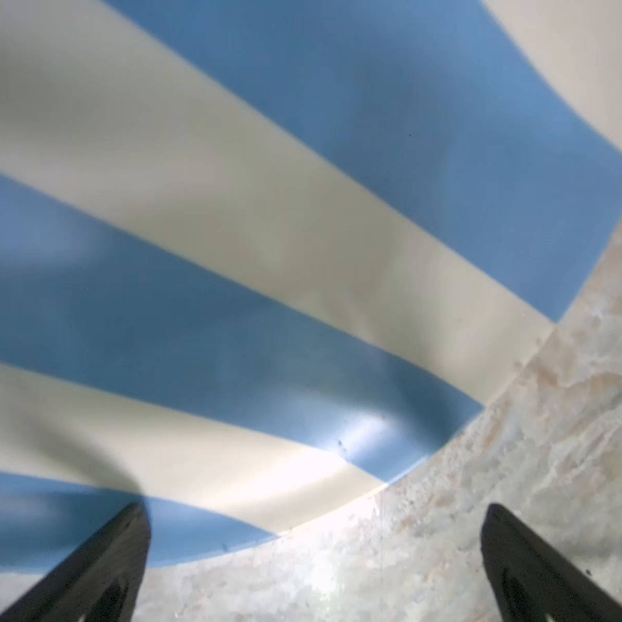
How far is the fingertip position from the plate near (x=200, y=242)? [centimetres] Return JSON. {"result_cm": 7.4}
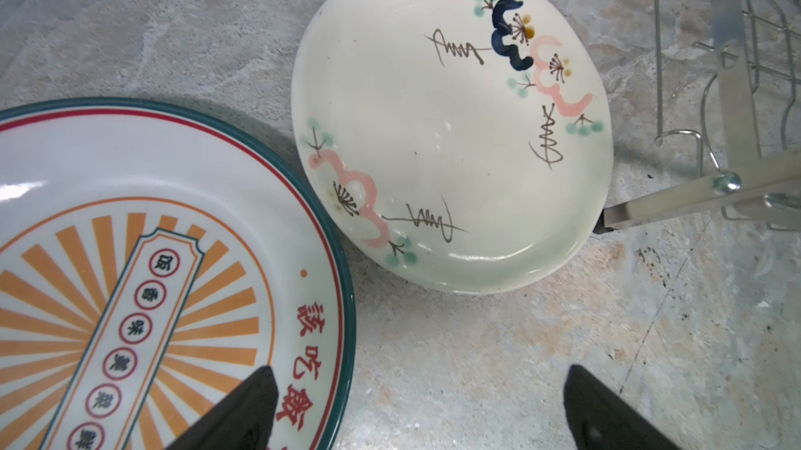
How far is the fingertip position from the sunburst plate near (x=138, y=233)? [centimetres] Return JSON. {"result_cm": 15.2}
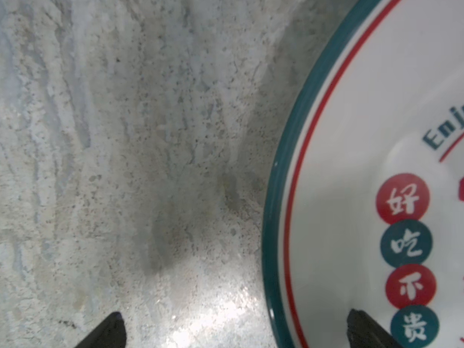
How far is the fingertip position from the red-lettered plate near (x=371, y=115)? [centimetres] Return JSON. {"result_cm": 8.4}
